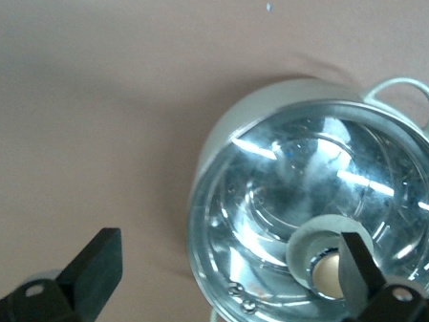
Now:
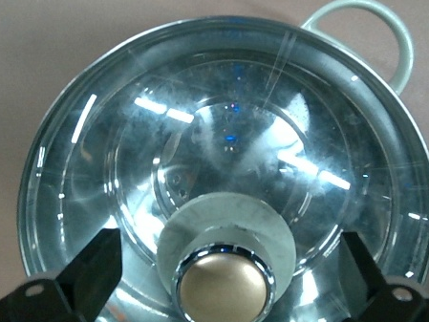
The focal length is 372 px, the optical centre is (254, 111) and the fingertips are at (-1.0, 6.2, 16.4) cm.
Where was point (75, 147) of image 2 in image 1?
[211, 194]
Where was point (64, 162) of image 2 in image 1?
[205, 203]
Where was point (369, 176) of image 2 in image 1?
[407, 185]
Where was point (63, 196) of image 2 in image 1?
[204, 224]
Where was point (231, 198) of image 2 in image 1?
[333, 218]
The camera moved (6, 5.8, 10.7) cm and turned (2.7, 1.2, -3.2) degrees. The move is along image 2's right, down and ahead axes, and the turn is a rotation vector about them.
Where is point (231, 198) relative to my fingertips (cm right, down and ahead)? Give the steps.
Same point in image 1: (333, 218)
Lens distortion: small
Without the rotation = (333, 218) rotated by (-2.7, -1.2, 3.2) degrees = (319, 241)
Disparity in x = 319 − 231 = 88 px
Pixels from centre = 319 − 254 = 65 px
Depth = (focal length × move right − pixels from centre × move ahead) / disparity = (372 × 6 − 65 × 10.7) / 88 = (2232 − 695.5) / 88 = 1536.5 / 88 = 17.5 cm
Right of the camera = (x − centre x) × depth / focal length = (231 − 254) × 17.5 / 372 = -1.1 cm
Down from the camera = (y − centre y) × depth / focal length = (198 − 111) × 17.5 / 372 = 4.1 cm
Offset = (right, down, depth) − fingertips = (-1.1, 4.1, 17.5) − (-1.0, 6.2, 16.4) = (-0.1, -2.1, 1.1) cm
Between the fingers? no
